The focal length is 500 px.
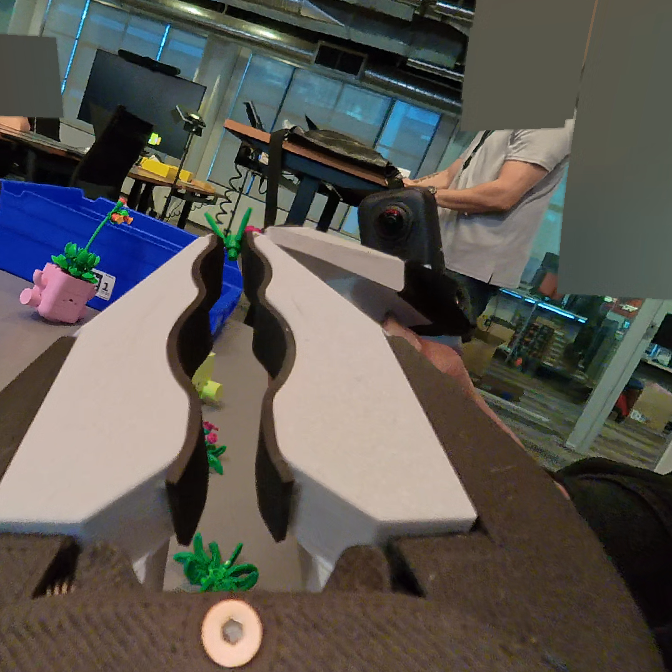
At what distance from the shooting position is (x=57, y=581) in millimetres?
57

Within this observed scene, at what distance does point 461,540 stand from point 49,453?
2.22 inches

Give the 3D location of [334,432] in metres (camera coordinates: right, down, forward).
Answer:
(-0.001, 0.014, 0.079)

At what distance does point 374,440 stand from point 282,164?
6.241 feet

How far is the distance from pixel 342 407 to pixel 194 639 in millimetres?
40

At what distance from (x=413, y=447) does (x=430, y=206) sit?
0.243 metres

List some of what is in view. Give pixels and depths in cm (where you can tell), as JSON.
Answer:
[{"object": "person", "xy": [497, 196], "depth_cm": 178.9}, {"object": "blue bin", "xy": [55, 229], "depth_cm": 51.5}, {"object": "tall flower stalk", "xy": [99, 233]}]

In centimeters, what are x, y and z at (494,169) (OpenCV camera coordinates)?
(53.9, -59.8, 187.1)

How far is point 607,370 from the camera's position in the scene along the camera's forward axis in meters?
4.039

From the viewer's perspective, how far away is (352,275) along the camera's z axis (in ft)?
0.601

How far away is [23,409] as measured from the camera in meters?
0.073

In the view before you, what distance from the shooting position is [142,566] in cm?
7.0

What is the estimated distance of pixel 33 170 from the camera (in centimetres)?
199.7

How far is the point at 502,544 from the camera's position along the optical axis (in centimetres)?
7.0

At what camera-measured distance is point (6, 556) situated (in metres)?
0.056
